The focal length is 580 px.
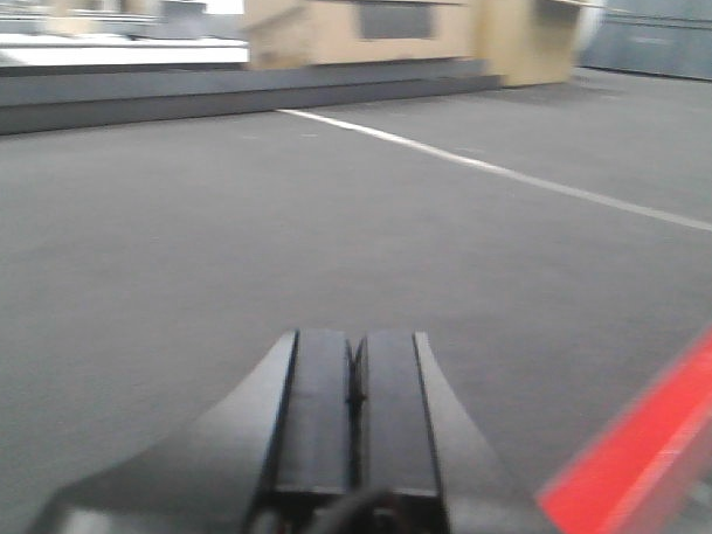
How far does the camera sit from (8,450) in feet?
0.943

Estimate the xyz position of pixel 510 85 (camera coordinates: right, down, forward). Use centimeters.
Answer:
(41.7, -49.1, 156.5)

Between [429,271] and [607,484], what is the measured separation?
24.3cm

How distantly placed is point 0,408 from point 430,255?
35.7cm

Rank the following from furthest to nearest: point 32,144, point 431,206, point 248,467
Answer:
point 32,144, point 431,206, point 248,467

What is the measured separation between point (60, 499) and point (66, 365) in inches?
12.44

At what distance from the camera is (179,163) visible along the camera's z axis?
76.6 cm

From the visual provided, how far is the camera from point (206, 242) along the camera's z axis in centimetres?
54.0

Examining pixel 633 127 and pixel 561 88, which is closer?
pixel 633 127

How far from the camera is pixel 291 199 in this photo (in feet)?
2.177

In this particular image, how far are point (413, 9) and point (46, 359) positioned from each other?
3.602ft

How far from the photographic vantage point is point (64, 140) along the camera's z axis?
2.710 feet

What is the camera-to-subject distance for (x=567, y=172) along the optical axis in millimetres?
822

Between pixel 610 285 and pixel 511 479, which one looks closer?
pixel 511 479

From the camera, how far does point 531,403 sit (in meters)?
0.350

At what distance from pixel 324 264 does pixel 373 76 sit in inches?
32.50

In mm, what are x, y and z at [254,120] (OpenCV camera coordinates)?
(-181, -261, 1018)

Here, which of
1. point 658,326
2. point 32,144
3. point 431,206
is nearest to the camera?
point 658,326

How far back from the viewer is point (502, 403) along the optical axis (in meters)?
0.348

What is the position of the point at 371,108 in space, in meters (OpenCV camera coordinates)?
(0.031, -0.326, 1.175)

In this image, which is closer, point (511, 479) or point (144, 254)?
point (511, 479)

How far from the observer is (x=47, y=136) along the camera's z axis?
839mm
